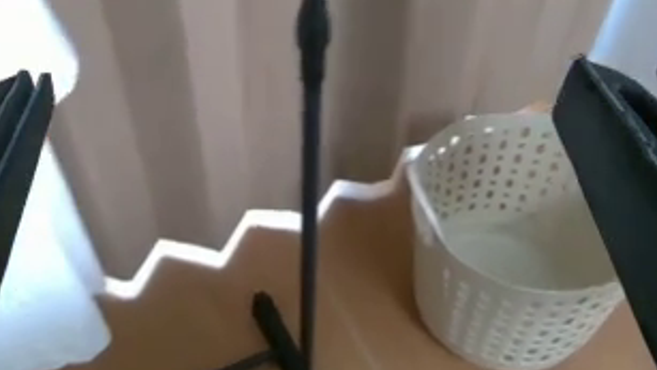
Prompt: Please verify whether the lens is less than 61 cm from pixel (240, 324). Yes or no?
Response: No

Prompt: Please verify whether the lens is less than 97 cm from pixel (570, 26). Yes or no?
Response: No

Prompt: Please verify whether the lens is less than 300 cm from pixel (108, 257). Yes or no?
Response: Yes

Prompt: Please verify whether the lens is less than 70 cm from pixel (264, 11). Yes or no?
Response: No

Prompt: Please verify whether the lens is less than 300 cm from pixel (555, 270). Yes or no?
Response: Yes

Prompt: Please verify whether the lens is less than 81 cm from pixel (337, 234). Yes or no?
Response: No

